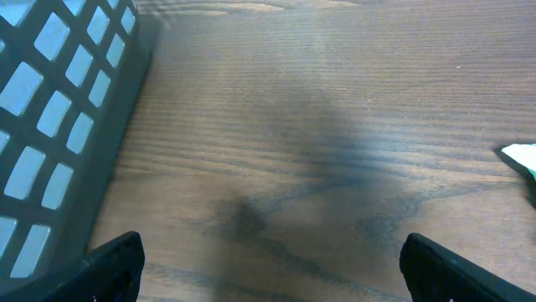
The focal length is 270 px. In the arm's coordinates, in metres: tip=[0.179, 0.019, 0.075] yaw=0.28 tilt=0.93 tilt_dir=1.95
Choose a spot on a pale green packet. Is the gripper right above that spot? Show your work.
Pale green packet: pixel (522, 152)
Where the gripper would land: (285, 265)
Gap right in the picture: about 0.155 m
Gap up in the picture: about 0.067 m
Picture right, in the arm's axes = (cos(yaw), sin(yaw)) = (cos(0.28), sin(0.28)) = (0.961, 0.276)
Picture up, in the arm's axes = (-sin(yaw), cos(yaw)) = (-0.276, 0.961)
Move = gap right * picture right + gap up * picture up = 0.155 * (0.961, 0.276) + 0.067 * (-0.276, 0.961) = (0.130, 0.107) m
Goal = tip + move = (0.179, 0.019) + (0.130, 0.107) = (0.309, 0.126) m
Length of the move = sqrt(0.130^2 + 0.107^2) = 0.168 m
Lined up (within 0.02 m)? 0.168 >= 0.02, so no
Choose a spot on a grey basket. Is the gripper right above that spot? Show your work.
Grey basket: pixel (75, 54)
Where the gripper would land: (285, 265)
Gap right in the picture: about -0.120 m
Gap up in the picture: about 0.112 m
Picture right, in the arm's axes = (cos(yaw), sin(yaw)) = (cos(0.28), sin(0.28)) = (0.961, 0.276)
Picture up, in the arm's axes = (-sin(yaw), cos(yaw)) = (-0.276, 0.961)
Move = gap right * picture right + gap up * picture up = -0.120 * (0.961, 0.276) + 0.112 * (-0.276, 0.961) = (-0.146, 0.075) m
Goal = tip + move = (0.179, 0.019) + (-0.146, 0.075) = (0.033, 0.094) m
Length of the move = sqrt((-0.146)^2 + 0.075^2) = 0.164 m
Lined up (within 0.02 m)? 0.164 >= 0.02, so no
